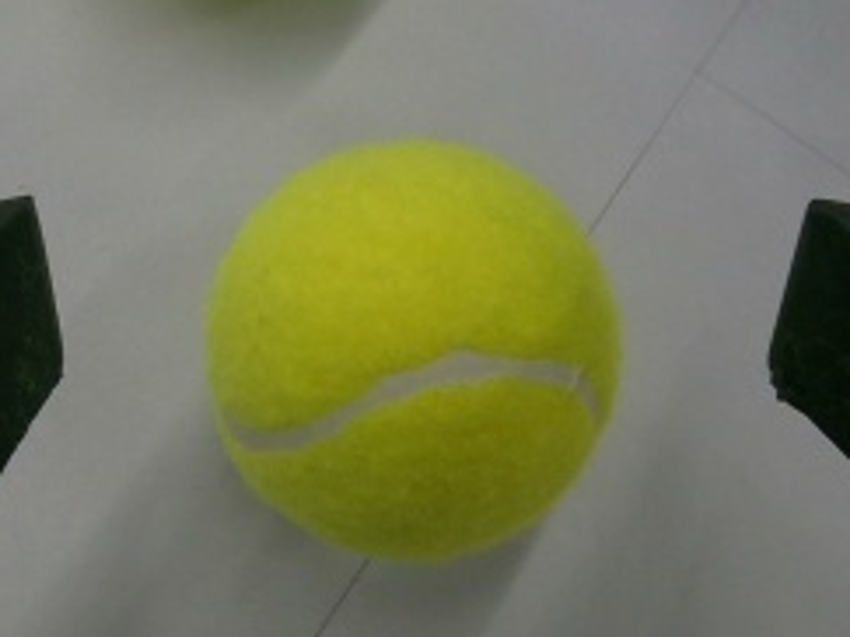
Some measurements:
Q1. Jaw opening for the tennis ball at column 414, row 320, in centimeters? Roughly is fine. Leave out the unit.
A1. 6

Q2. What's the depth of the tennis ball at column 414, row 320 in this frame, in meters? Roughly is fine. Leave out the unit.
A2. 0.09

